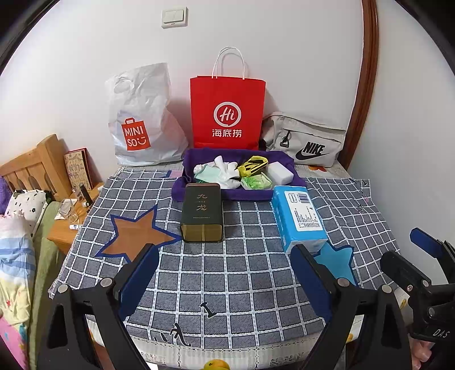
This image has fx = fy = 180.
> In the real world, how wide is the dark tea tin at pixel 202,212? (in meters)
0.079 m
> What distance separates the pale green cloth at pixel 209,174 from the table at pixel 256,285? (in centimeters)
31.0 cm
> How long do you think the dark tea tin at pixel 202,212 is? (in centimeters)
13.0 cm
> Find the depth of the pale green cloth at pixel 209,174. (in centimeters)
47.7 cm
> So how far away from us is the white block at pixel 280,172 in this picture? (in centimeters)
49.2 cm
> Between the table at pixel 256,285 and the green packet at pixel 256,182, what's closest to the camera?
the table
